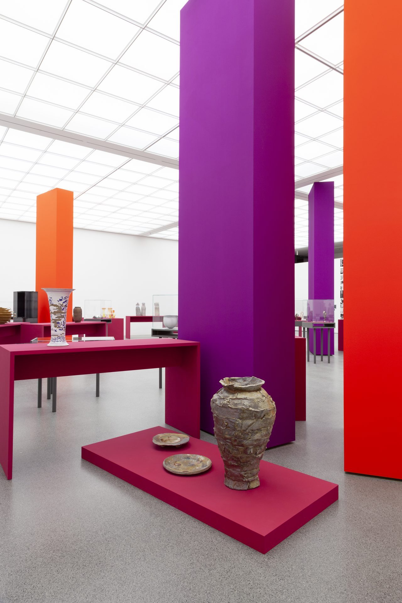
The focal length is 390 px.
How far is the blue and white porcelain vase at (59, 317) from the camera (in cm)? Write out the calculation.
Edges: (57, 288), (57, 346)
Actual span ≈ 38.6 cm
Span in pixels = 346 - 288 = 58 px
Depth = focal length * actual span / span in pixels = 390 * 38.6 / 58 = 259.6 cm
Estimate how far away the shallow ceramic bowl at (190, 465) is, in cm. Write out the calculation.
Edges: (162, 464), (211, 464)
Actual span ≈ 27.0 cm
Span in pixels = 211 - 162 = 49 px
Depth = focal length * actual span / span in pixels = 390 * 27.0 / 49 = 214.9 cm
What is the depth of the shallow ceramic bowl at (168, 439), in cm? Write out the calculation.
Edges: (152, 440), (189, 439)
Actual span ≈ 24.1 cm
Span in pixels = sqrt((189 - 152)^2 + (440 - 439)^2) = 37 px
Depth = focal length * actual span / span in pixels = 390 * 24.1 / 37 = 254.0 cm
